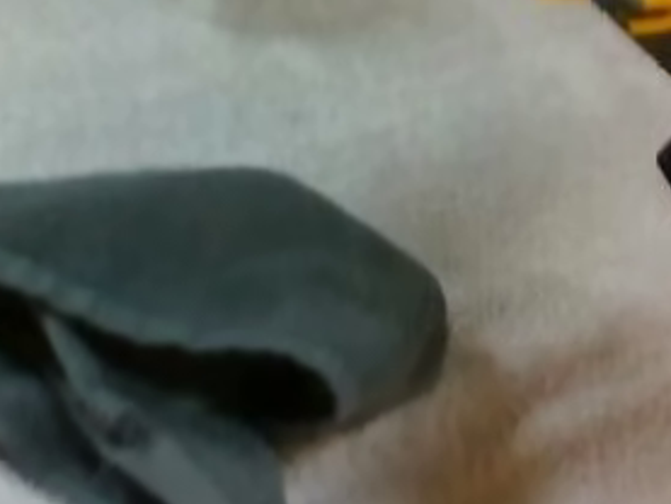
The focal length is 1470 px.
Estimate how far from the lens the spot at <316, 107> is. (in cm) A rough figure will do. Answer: 66cm
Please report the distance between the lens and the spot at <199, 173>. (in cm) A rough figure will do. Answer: 56cm
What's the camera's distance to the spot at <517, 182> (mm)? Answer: 678mm
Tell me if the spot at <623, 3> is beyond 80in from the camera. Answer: no
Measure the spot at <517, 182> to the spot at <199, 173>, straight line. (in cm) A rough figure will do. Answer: 18cm
